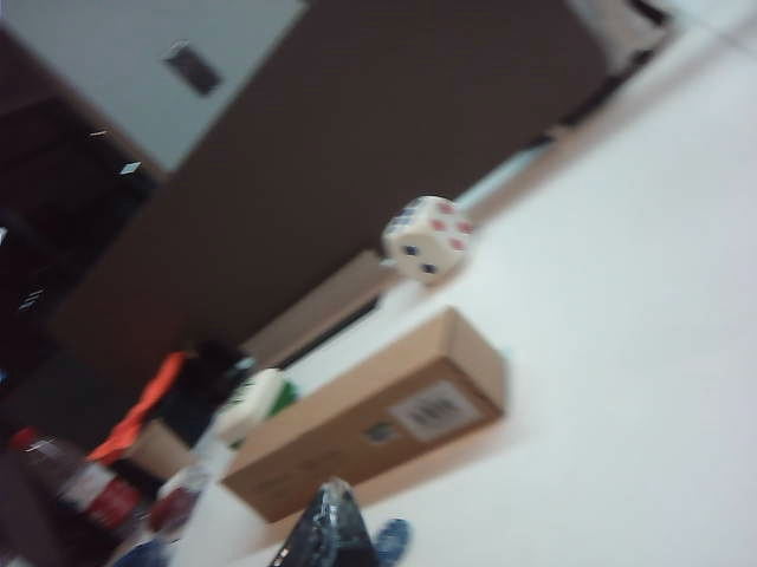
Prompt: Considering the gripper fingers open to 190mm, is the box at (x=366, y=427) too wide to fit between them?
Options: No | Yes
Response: No

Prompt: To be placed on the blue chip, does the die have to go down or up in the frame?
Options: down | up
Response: down

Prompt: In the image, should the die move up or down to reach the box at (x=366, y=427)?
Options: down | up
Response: down

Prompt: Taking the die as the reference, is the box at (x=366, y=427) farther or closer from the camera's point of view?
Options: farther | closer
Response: closer

